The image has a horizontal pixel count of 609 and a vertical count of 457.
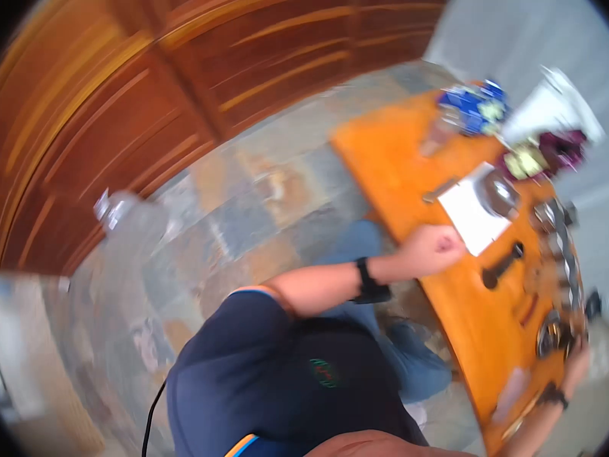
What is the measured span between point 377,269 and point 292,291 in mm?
140

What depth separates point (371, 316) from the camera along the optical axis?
559 mm

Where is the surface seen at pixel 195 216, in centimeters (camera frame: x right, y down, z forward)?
(-59.5, -6.8, 118.2)

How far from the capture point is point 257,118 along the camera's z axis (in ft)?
4.060

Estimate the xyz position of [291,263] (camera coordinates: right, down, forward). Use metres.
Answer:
(-0.064, 0.170, 1.130)

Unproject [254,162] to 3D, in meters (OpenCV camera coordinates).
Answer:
(-0.271, -0.357, 1.219)

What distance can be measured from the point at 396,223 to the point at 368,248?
432 millimetres

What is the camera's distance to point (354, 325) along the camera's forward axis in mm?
491

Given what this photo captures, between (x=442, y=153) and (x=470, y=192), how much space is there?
0.337 feet

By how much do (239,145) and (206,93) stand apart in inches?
14.05

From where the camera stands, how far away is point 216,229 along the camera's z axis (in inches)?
46.69

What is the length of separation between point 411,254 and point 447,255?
61 millimetres

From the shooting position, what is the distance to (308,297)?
14.48 inches

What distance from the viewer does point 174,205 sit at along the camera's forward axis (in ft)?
3.856

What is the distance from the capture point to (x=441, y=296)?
1.231 ft

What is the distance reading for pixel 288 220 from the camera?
118.2 centimetres

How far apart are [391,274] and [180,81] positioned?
111.6 cm

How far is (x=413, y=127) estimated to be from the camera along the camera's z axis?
0.430 metres
